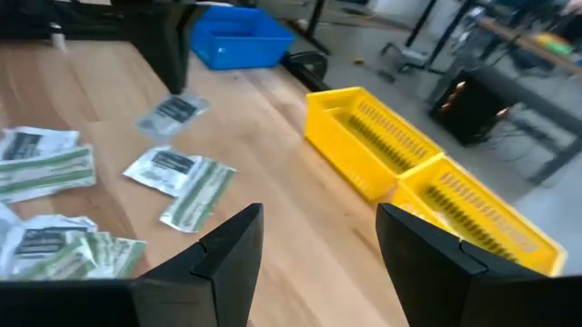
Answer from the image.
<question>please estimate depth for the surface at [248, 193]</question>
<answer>296 mm</answer>
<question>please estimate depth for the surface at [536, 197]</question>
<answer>2201 mm</answer>
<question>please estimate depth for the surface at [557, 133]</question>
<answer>2384 mm</answer>
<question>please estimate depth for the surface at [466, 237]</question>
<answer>342 mm</answer>
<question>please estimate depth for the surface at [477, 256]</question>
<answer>65 mm</answer>
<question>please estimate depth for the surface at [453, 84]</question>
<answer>2442 mm</answer>
